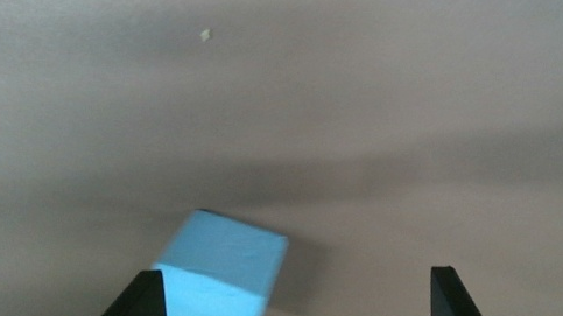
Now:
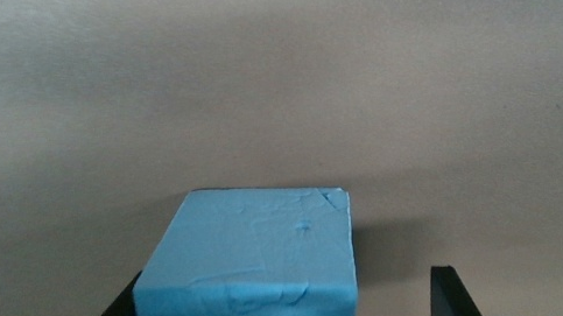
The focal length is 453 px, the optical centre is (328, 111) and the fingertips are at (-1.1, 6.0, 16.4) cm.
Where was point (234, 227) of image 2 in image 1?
[214, 244]
